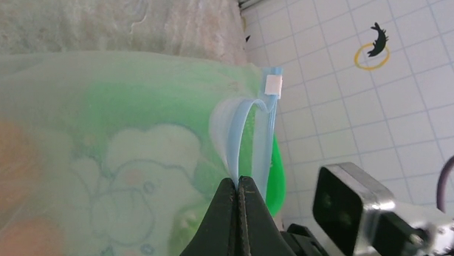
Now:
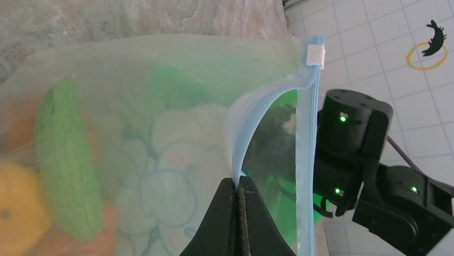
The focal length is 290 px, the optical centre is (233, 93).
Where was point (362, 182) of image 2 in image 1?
moved
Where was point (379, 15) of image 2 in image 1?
[329, 17]
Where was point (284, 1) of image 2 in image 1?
[240, 2]
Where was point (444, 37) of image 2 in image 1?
[386, 38]
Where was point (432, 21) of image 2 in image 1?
[375, 24]
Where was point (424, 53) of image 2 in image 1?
[370, 54]
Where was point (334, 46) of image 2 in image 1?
[288, 47]
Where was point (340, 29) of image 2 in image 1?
[294, 31]
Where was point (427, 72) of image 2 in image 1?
[373, 72]
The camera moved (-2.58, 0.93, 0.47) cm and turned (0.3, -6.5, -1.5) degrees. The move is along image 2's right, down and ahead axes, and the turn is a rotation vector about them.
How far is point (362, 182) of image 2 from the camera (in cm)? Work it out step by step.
Same point in image 1: it moved, so can't triangulate
Depth ≈ 29.4 cm
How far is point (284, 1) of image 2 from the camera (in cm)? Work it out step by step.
Same point in image 1: (240, 2)
Lens distortion: small
Without the rotation = (240, 2) rotated by (-0.3, 6.5, 1.5) degrees = (276, 3)
Disparity in x = 276 − 284 = -8 px, too small to triangulate
Depth ≈ 89.8 cm
